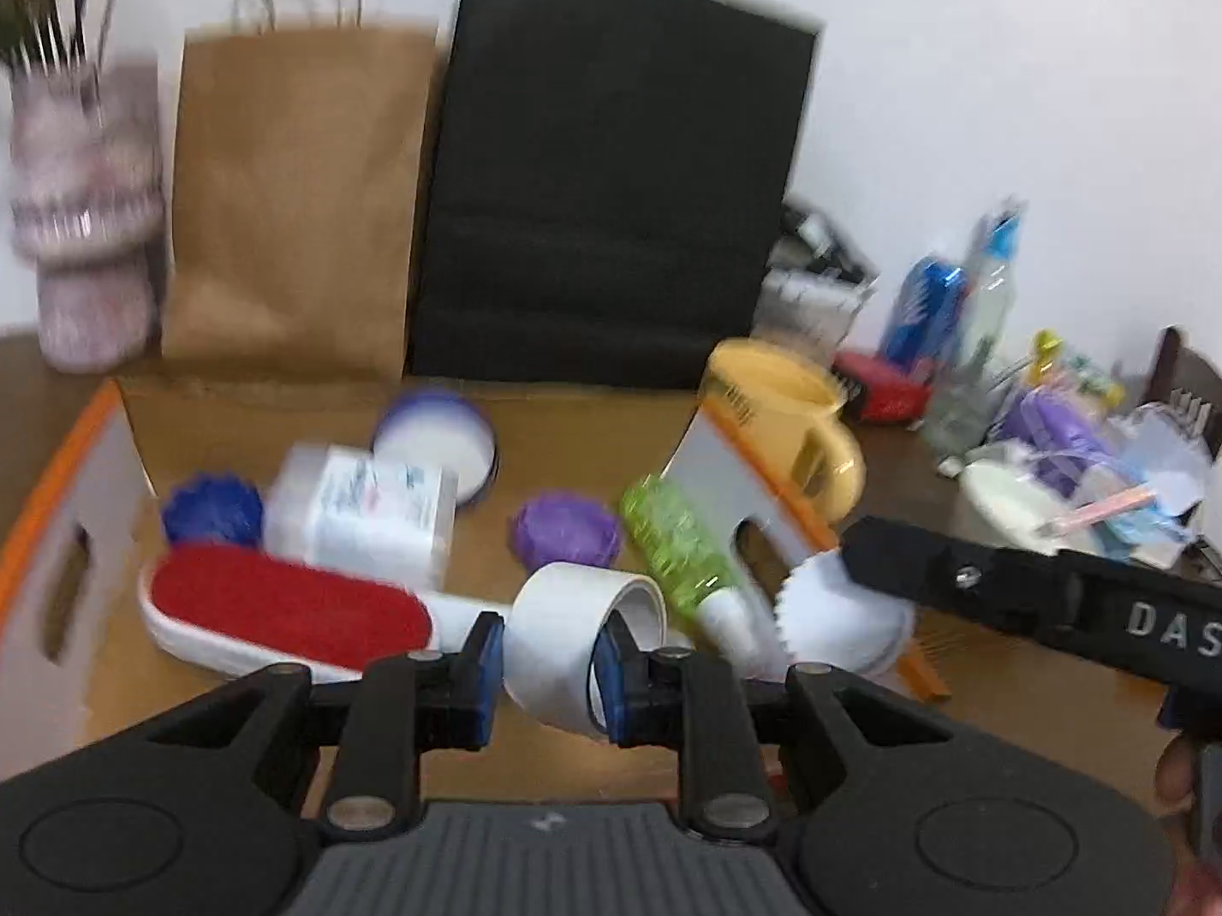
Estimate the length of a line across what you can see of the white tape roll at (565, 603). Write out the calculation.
Actual span ≈ 3.9 cm
Opposite edges: (565, 730), (598, 568)
Apparent span = sqrt((598 - 565)^2 + (730 - 568)^2) = 165 px
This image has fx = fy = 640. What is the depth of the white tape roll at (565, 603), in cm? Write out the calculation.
Depth = focal length * actual span / apparent span = 640 * 3.9 / 165 = 15.1 cm
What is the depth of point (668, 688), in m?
0.10
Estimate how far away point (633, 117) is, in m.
0.38
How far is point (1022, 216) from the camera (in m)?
0.56
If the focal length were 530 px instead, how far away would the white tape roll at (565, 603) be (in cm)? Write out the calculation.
Depth = focal length * actual span / apparent span = 530 * 3.9 / 165 = 12.5 cm
